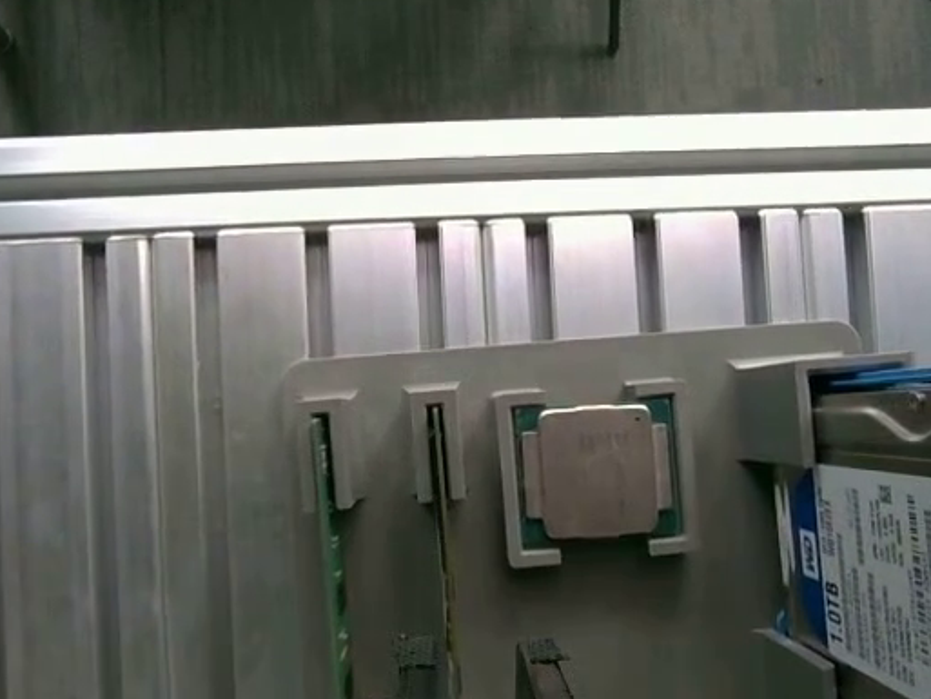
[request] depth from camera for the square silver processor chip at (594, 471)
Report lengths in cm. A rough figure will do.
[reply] about 24 cm
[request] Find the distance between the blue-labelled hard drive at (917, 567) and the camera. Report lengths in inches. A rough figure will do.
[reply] about 7 in
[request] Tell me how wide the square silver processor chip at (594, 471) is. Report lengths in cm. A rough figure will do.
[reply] about 4 cm
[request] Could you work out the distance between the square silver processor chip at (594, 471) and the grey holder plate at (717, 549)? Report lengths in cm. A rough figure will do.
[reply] about 6 cm
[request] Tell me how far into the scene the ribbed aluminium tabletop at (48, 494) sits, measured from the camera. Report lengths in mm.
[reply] about 250 mm
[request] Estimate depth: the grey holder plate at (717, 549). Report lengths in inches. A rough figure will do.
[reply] about 10 in
